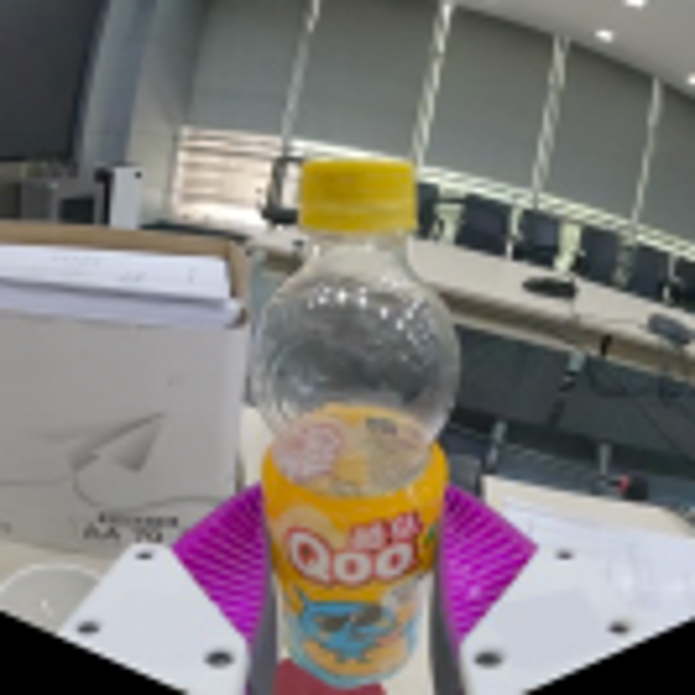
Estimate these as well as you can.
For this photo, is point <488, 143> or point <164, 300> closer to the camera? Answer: point <164, 300>
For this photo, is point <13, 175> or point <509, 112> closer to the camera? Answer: point <13, 175>
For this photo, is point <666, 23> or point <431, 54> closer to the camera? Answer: point <666, 23>
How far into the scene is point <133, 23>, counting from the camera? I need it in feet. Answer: 10.4 feet
